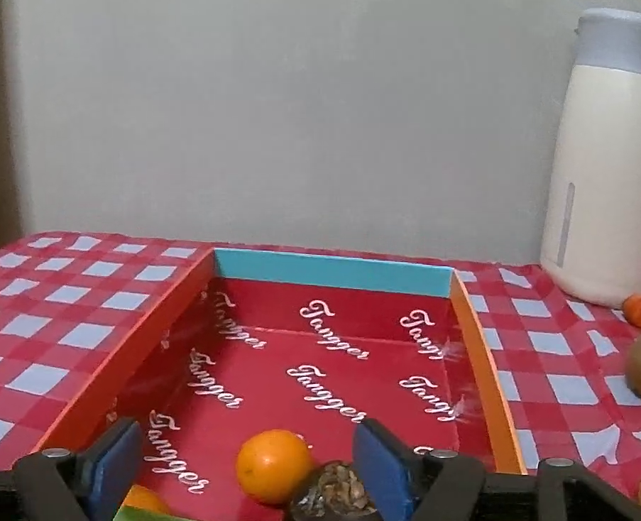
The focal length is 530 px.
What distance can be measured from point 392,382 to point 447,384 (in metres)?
0.036

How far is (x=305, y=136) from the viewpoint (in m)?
0.571

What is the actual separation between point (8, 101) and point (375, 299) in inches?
21.74

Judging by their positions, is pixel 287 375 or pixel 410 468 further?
pixel 287 375

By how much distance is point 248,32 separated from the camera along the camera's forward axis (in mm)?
541

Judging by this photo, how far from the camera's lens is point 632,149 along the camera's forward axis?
0.394 meters

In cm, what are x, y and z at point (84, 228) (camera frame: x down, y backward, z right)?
(-4.5, -63.7, -30.1)

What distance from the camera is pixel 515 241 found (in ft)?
1.886

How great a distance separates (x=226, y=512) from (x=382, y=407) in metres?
0.116

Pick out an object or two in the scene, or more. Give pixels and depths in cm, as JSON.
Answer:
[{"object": "red box", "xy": [324, 379], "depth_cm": 31.8}, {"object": "dark wrinkled fruit", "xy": [338, 510], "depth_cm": 18.4}]

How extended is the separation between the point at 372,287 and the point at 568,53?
0.369 metres

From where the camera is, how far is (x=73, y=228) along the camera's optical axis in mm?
639

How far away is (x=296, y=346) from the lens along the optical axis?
35.5 centimetres

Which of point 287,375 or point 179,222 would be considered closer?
point 287,375

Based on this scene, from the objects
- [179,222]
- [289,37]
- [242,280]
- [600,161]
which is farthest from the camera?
[179,222]

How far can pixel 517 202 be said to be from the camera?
562 millimetres

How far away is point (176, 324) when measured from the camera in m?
0.295

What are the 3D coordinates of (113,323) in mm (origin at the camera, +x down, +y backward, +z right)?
(46, -375, -154)
